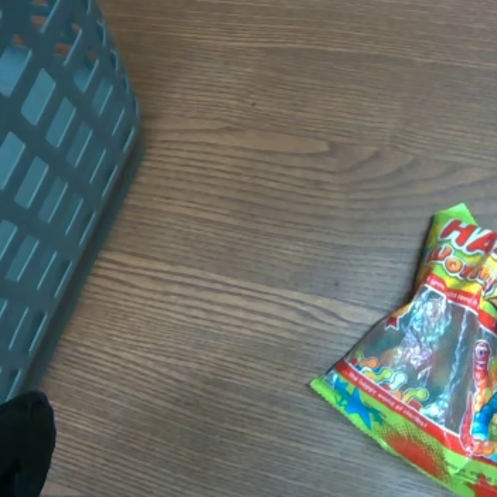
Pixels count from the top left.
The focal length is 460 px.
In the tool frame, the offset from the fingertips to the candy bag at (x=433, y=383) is 8.4 centimeters to the right, 11.1 centimeters down and 13.7 centimeters forward.
